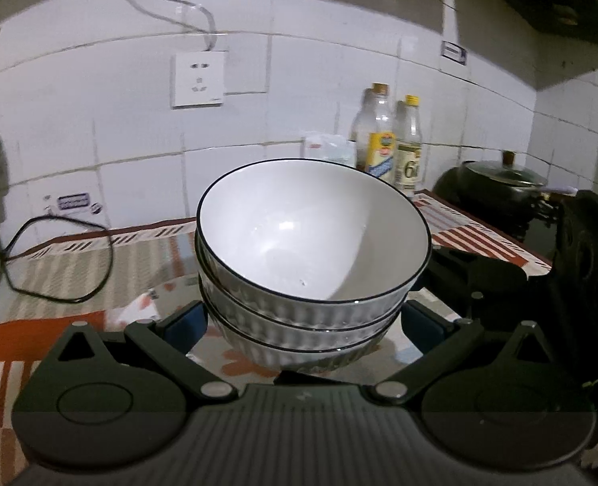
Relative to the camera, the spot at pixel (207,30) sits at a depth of 14.8 inches.
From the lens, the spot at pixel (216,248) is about 6.1 inches away.
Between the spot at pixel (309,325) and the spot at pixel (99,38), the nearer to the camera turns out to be the spot at pixel (309,325).
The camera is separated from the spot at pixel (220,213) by 6.4 inches.
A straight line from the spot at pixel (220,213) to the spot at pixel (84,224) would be 16.8 inches long.
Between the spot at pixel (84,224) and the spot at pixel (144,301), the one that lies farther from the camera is the spot at pixel (84,224).
